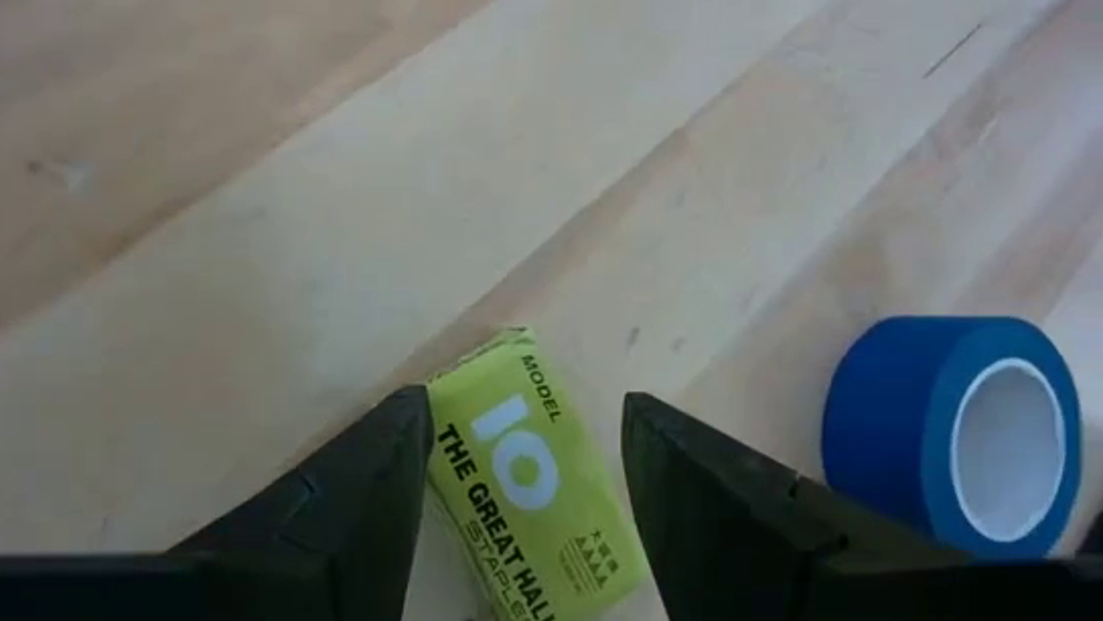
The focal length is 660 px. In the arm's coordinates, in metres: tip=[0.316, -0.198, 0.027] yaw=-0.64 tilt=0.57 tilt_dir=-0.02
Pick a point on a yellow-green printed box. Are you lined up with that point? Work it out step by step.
Yellow-green printed box: at (532, 506)
Where the gripper would land: (519, 417)
Gap right in the picture ≈ 0.001 m
Gap up in the picture ≈ -0.015 m
Picture right, in the arm's axes = (cos(yaw), sin(yaw)) = (cos(-0.64), sin(-0.64)) = (0.802, -0.597)
Picture up, in the arm's axes = (-sin(yaw), cos(yaw)) = (0.597, 0.802)
Move = gap right × picture right + gap up × picture up = 0.001 × (0.802, -0.597) + (-0.015) × (0.597, 0.802) = (-0.008, -0.013) m
Goal = tip + move = (0.316, -0.198) + (-0.008, -0.013) = (0.308, -0.211) m
Length of the move = √((-0.008)² + (-0.013)²) = 0.015 m
Lined up (within 0.02 m)? 0.015 < 0.02, so yes
